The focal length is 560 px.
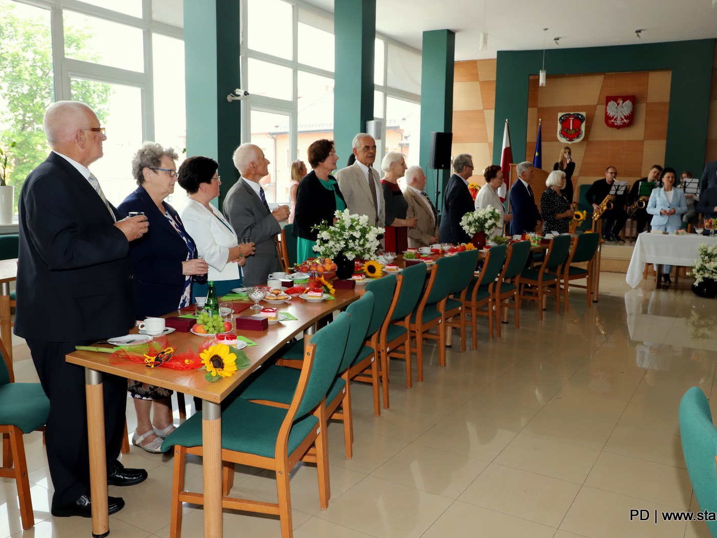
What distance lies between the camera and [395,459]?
10.5 ft

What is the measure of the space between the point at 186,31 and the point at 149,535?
5.89 meters

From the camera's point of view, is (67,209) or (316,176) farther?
(316,176)

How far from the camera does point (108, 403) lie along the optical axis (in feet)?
8.90

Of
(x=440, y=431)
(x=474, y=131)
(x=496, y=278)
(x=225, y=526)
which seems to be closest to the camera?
(x=225, y=526)

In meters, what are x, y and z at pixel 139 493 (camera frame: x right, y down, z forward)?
(-1.08, 1.11, 2.82)

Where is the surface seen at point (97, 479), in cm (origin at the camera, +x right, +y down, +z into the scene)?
(-108, 87, 238)

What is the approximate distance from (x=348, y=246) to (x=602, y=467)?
83.0 inches

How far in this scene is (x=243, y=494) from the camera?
2.83 metres

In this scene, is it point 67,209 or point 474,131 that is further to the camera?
point 474,131

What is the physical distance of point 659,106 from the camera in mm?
12351

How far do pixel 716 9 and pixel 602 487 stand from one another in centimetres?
993

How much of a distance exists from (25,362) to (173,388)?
3492mm

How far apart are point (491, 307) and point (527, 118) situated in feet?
30.0

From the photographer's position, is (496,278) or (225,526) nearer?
(225,526)

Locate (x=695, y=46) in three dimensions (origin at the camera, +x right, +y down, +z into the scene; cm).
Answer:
(708, -467, 1164)

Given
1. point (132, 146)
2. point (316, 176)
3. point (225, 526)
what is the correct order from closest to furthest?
point (225, 526) < point (316, 176) < point (132, 146)

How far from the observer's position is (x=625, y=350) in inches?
209

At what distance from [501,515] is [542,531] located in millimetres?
198

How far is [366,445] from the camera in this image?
11.0 ft

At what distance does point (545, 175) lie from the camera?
12.6 metres

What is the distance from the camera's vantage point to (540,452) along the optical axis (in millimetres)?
3283

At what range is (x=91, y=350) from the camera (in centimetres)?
234
